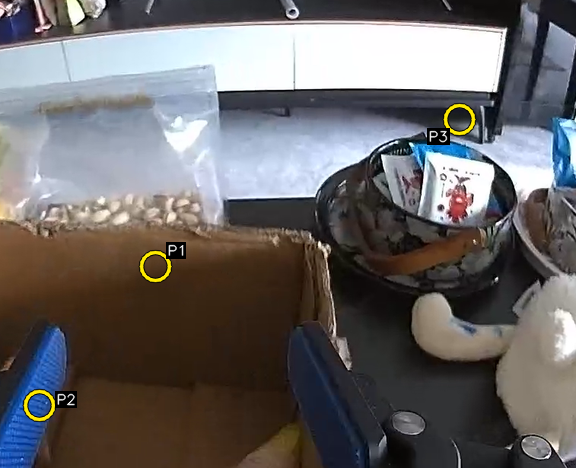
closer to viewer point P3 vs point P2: Point P2
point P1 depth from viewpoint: 235 mm
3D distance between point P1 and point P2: 147 mm
